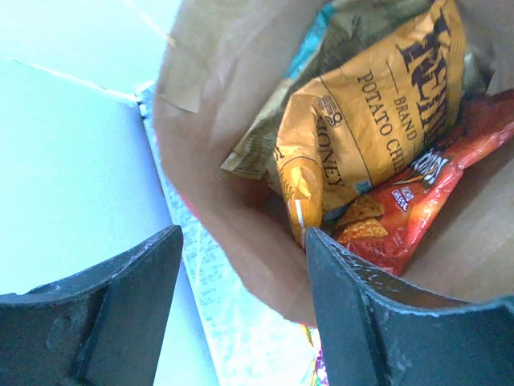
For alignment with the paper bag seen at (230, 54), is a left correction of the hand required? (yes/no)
yes

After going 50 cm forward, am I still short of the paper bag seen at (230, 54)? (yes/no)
no

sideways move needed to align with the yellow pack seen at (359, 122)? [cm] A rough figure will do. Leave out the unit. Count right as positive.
+10

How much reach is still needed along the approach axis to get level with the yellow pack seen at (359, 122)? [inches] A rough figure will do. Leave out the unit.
7

